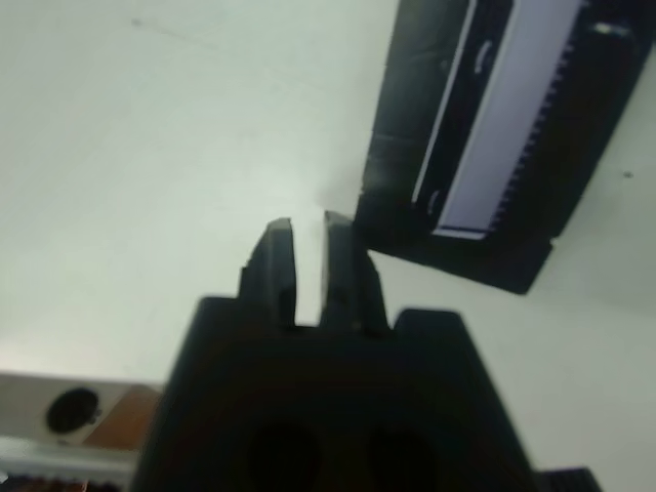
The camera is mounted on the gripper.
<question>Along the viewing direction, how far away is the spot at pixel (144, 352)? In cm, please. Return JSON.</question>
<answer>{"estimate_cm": 24.9}</answer>
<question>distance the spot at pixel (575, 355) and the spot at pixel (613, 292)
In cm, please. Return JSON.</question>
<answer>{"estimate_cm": 3.0}</answer>
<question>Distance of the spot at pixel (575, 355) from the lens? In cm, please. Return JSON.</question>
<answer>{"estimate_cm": 11.4}</answer>
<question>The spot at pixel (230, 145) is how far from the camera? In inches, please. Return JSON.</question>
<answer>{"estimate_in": 5.4}</answer>
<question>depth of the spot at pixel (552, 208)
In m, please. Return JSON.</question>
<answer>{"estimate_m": 0.083}</answer>
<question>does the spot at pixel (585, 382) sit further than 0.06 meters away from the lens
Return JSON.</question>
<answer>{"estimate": true}</answer>
